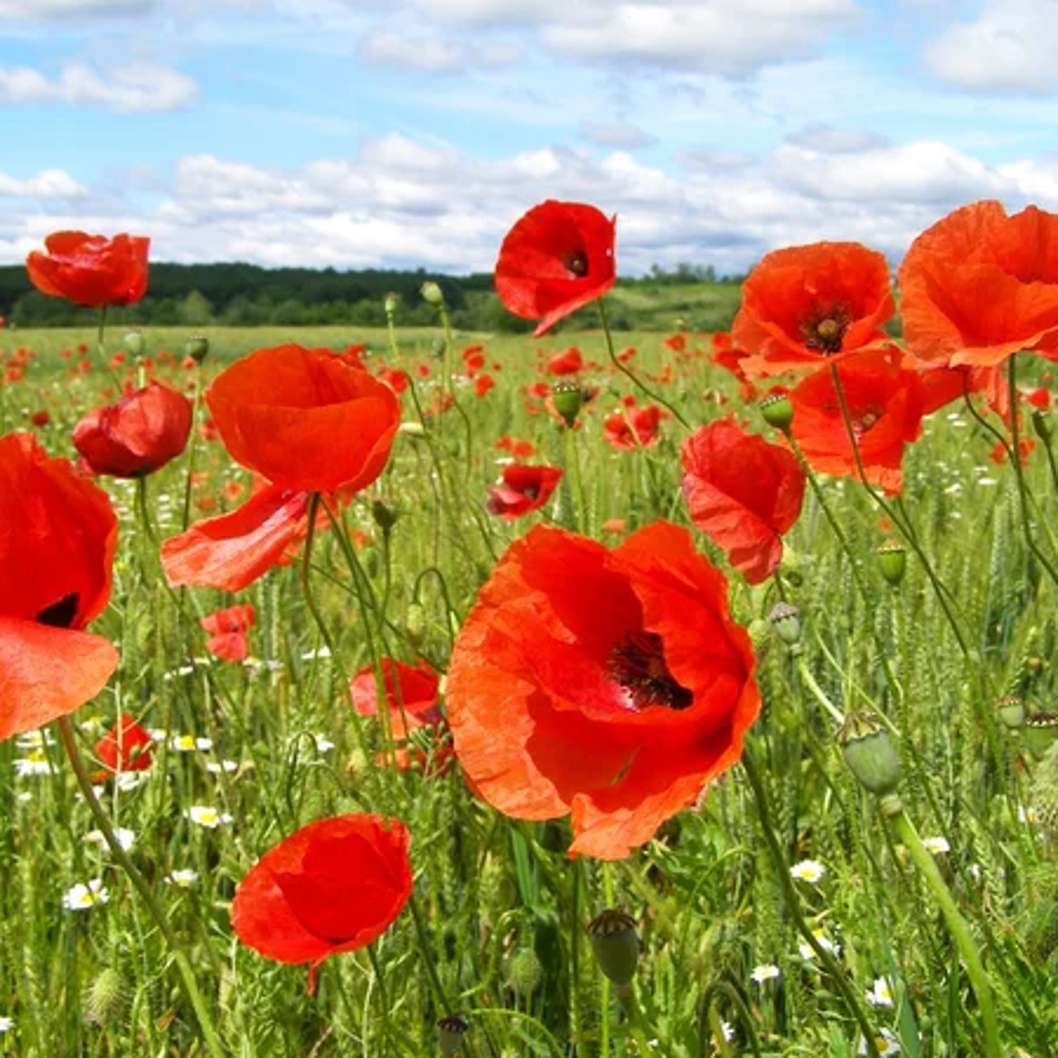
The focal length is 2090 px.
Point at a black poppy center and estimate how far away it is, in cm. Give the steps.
Location: (645, 673)
Endpoints: (619, 640), (680, 708)
Span in the image = sqrt((680 - 619)^2 + (708 - 640)^2) = 91 px
Real span ≈ 1.7 cm
Depth = focal length * real span / span in the image = 2090 * 1.7 / 91 = 39.0 cm
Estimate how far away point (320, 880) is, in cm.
44.9
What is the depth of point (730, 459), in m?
0.448
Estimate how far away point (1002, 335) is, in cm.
46.0
